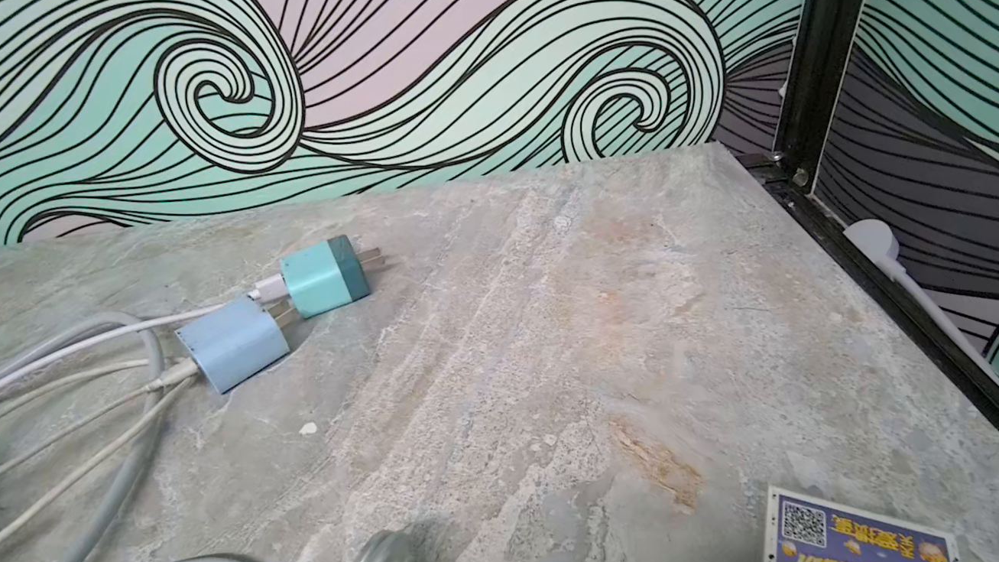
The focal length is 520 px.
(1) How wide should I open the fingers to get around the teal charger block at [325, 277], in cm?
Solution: 4.5 cm
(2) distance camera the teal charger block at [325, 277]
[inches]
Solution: 12.3 in
